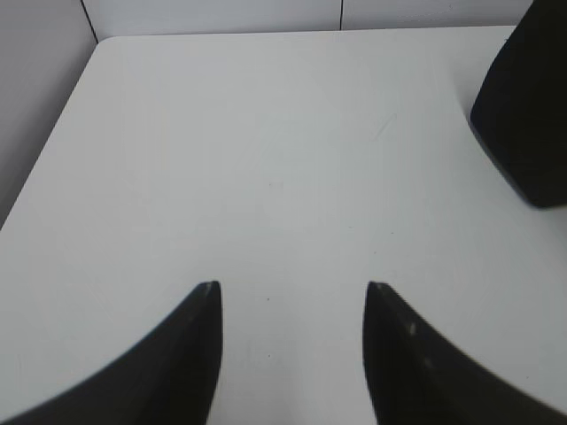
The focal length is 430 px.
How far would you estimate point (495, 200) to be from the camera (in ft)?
1.520

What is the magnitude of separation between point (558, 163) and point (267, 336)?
0.317 metres

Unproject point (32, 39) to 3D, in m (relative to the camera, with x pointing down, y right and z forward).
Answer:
(-0.207, -0.327, 0.572)

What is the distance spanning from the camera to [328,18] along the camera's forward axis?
727 mm

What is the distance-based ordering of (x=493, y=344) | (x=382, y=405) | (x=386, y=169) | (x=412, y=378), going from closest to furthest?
(x=412, y=378) → (x=382, y=405) → (x=493, y=344) → (x=386, y=169)

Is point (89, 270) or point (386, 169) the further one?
point (386, 169)

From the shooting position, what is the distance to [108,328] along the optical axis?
375 millimetres

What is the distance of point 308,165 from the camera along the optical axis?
0.509 metres

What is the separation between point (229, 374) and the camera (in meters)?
0.347

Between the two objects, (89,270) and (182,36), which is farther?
(182,36)

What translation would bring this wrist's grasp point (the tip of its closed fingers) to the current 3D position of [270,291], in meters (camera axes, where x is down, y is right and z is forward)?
(0.053, -0.014, 0.275)

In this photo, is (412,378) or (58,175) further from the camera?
(58,175)

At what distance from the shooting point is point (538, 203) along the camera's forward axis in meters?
0.456

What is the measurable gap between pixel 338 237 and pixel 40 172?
35.2cm

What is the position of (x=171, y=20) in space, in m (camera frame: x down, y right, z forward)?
(-0.289, -0.182, 0.714)

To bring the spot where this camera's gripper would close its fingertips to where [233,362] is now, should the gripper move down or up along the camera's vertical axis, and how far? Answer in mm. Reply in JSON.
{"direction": "down", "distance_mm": 101}

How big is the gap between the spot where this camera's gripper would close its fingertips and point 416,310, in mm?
291

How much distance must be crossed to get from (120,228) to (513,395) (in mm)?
431

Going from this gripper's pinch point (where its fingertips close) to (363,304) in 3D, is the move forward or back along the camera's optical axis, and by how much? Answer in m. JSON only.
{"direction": "forward", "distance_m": 0.265}

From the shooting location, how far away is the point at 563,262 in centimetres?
41.0

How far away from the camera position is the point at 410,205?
1.514 feet

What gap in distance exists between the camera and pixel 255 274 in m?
0.409

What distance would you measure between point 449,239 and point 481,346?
10.8cm

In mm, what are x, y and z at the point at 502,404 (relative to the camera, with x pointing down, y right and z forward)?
(31, 33, 66)

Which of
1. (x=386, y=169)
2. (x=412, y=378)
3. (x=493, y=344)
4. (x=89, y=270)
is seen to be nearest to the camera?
(x=412, y=378)

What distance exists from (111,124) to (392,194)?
367 mm

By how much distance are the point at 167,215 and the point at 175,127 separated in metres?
0.148
